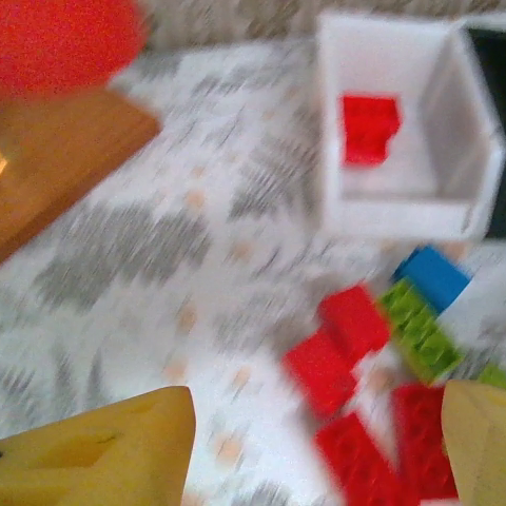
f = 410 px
- With x increasing toward the image's left edge, which of the blue lego at (427, 269) or the red plastic lego brick at (314, 363) has the smaller x?
= the blue lego
- If pixel rows were numbered from the bottom of the photo upward, which of the red plastic lego brick at (314, 363) or the blue lego at (427, 269) would sit on a higher-numbered row?
= the blue lego
- If the lime green lego at (429, 352) slid sideways at a constant speed, which way, right or left, would get it out of the photo sooner?
= right
- Seen from the camera, in which direction would pushing the lime green lego at (429, 352) sideways first bring it nearer to the red plastic lego brick at (314, 363): left or right?
= left
- If a spotlight crossed the photo starting at the right edge, would it light the blue lego at (427, 269) after or before lighting the centre?
= before
